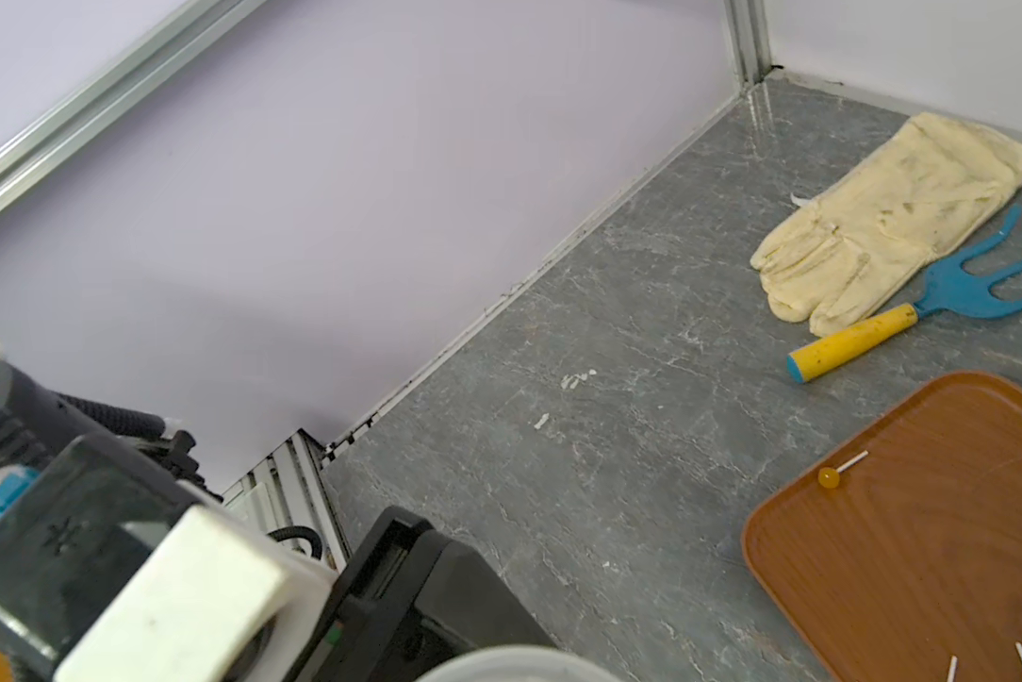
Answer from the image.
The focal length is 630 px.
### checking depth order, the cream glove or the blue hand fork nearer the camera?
The blue hand fork

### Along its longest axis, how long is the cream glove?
About 25.0 centimeters

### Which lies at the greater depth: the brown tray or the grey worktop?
The grey worktop

